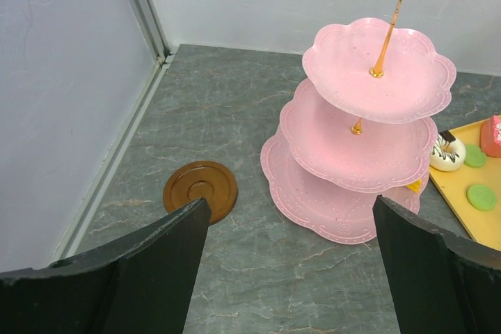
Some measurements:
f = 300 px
- When the tray at (x=481, y=223) is dragged toward the photo's centre, which side of it trails, left or right?
= right
- If the photo were flipped horizontally, which side would the tray at (x=481, y=223) be on, left or right?
= left
- If the pink three-tier scalloped stand at (x=330, y=167) were pushed sideways toward the image's middle, would it go left or right?
= left
- If the pink three-tier scalloped stand at (x=330, y=167) were pushed a little toward the left edge of the frame, would it get farther from the centre?
= no
